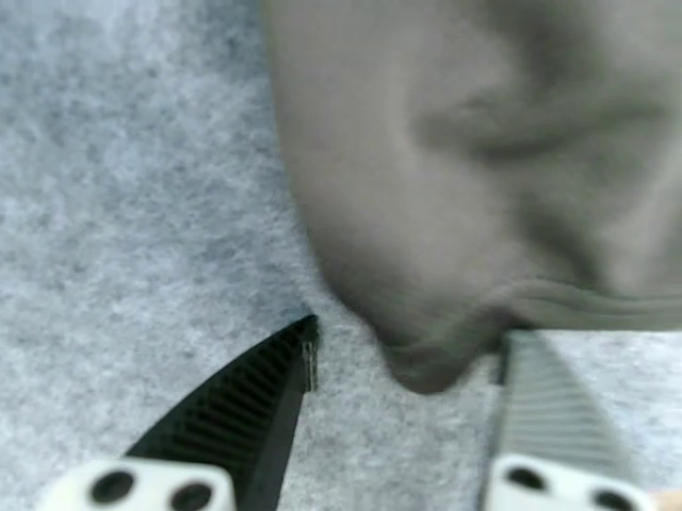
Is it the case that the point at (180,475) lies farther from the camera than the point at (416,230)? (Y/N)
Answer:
N
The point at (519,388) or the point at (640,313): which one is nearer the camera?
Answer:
point at (519,388)
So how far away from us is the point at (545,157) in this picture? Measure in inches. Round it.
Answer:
5
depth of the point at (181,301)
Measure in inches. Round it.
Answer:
5
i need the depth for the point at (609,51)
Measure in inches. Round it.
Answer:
4
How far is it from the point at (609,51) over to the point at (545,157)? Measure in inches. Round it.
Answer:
1
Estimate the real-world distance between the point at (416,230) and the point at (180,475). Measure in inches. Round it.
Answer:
3
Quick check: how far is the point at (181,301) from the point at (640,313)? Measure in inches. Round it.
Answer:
5
